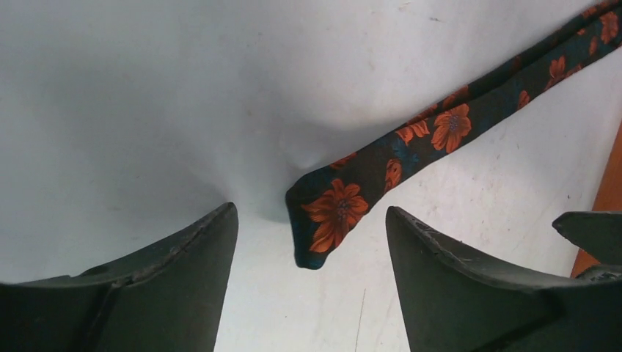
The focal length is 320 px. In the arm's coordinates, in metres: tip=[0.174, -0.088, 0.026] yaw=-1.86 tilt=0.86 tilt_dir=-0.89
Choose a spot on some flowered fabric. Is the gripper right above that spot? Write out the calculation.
Flowered fabric: at (335, 193)
Where the gripper would land: (308, 214)
Gap right in the picture ≈ 0.014 m
Gap up in the picture ≈ 0.008 m
Picture right, in the arm's axes = (cos(yaw), sin(yaw)) = (cos(-1.86), sin(-1.86)) = (-0.285, -0.958)
Picture up, in the arm's axes = (-sin(yaw), cos(yaw)) = (0.958, -0.285)
Move = gap right * picture right + gap up * picture up = 0.014 * (-0.285, -0.958) + 0.008 * (0.958, -0.285) = (0.004, -0.016) m
New position = tip + move = (0.174, -0.088) + (0.004, -0.016) = (0.178, -0.104) m
Distance to move = sqrt(0.004^2 + (-0.016)^2) = 0.016 m
Lined up (within 0.02 m)? 0.016 < 0.02, so yes
